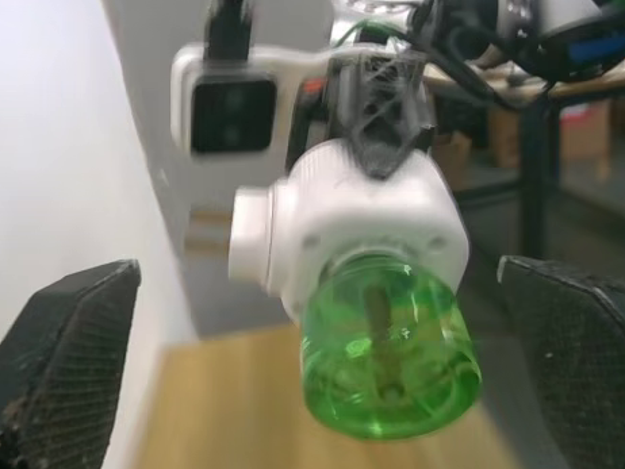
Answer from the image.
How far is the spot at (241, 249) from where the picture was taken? Estimated at 15.7 cm.
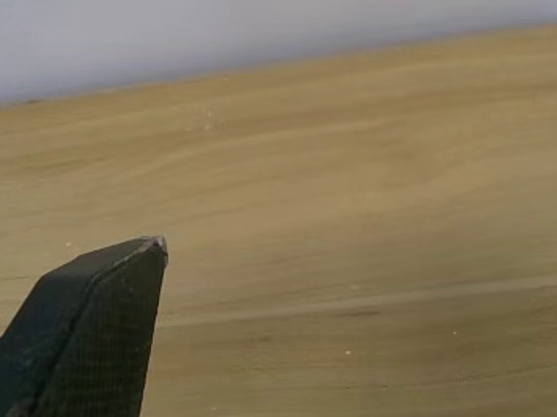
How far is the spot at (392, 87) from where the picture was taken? Estimated at 20.4 cm.
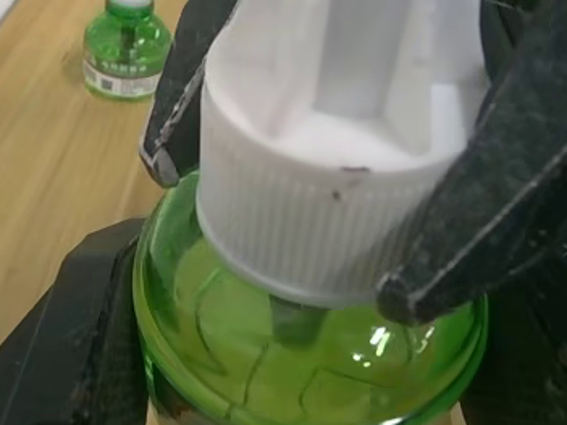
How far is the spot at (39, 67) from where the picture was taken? Estimated at 34.1 cm.
